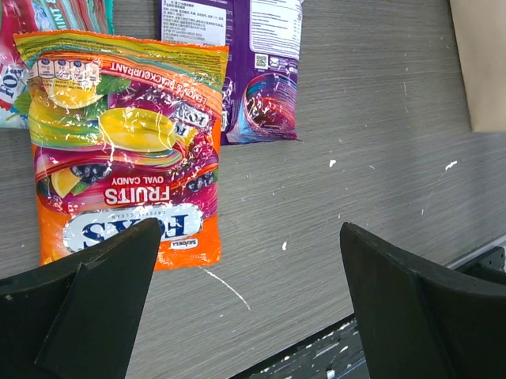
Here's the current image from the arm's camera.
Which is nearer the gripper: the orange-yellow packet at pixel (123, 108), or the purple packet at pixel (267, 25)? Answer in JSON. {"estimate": "orange-yellow packet"}
